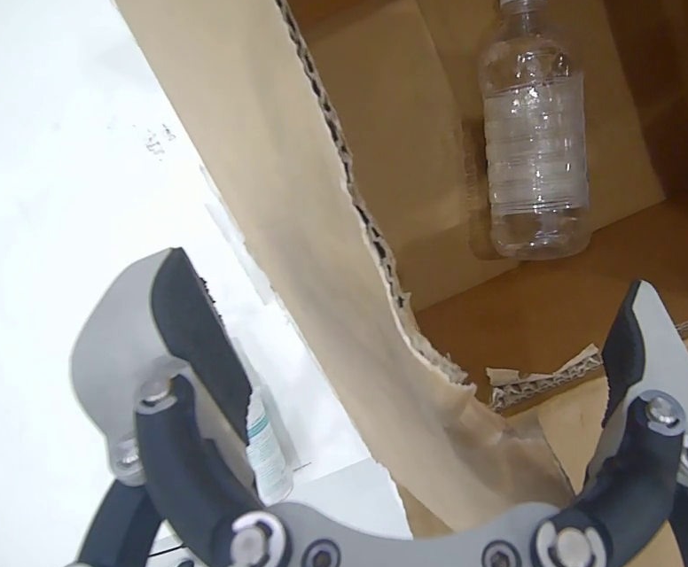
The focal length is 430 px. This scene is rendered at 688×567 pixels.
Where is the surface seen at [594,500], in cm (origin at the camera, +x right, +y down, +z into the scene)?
(4.1, 3.6, 6.5)

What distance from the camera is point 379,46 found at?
283 millimetres

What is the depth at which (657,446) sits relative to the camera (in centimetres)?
6.9

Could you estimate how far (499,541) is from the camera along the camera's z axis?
0.192 ft

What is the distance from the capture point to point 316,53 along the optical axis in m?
0.289

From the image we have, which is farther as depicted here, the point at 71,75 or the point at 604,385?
the point at 71,75

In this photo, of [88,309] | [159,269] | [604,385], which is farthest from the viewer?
[88,309]

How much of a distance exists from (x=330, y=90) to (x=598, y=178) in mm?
209

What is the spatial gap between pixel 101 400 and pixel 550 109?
0.862 feet

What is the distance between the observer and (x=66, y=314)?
379mm

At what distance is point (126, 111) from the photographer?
325 millimetres

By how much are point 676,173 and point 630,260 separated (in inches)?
4.47

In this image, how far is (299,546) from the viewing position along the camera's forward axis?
0.204 ft

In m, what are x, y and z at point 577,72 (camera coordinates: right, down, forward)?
(0.145, -0.133, 0.237)

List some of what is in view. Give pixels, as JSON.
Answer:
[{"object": "clear bottle", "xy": [535, 129]}]

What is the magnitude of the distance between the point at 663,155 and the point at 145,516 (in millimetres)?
361

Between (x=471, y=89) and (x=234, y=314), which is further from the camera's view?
(x=234, y=314)

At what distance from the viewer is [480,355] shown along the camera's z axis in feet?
0.726
